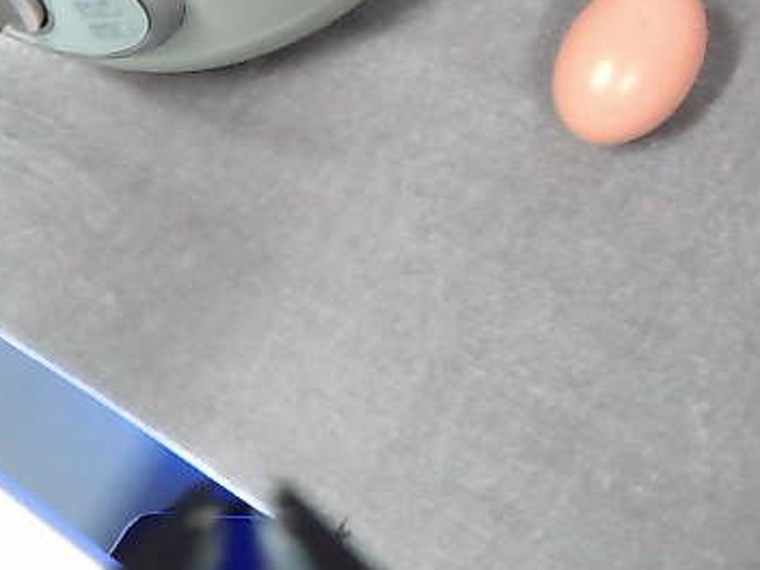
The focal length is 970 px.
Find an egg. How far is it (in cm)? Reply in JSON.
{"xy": [633, 57], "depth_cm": 30.6}
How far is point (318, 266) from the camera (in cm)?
36.3
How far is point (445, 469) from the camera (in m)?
0.33
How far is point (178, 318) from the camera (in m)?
0.38
